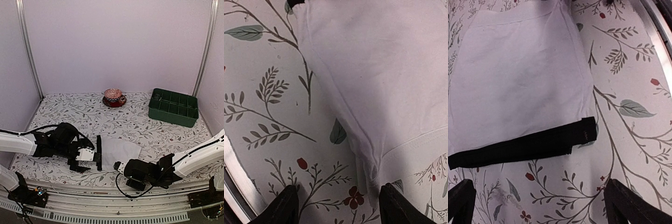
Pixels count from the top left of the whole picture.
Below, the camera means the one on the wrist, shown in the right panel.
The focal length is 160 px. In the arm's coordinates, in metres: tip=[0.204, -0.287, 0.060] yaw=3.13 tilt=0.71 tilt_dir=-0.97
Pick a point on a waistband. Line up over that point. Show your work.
Waistband: at (522, 146)
Going straight down, the gripper lands at: (566, 170)
Gap right in the image ≈ -0.041 m
Gap up in the image ≈ 0.023 m
Image right, in the arm's axes = (cos(yaw), sin(yaw)) = (cos(3.13), sin(3.13)) = (-1.000, 0.012)
Image up, in the arm's axes = (-sin(yaw), cos(yaw)) = (-0.012, -1.000)
Move = gap right × image right + gap up × image up = -0.041 × (-1.000, 0.012) + 0.023 × (-0.012, -1.000) = (0.041, -0.023) m
New position = tip + move = (0.204, -0.287) + (0.041, -0.023) = (0.245, -0.310) m
Distance to move = √(0.041² + (-0.023)²) = 0.047 m
Lined up before moving (within 0.02 m)? 0.047 ≥ 0.02, so no
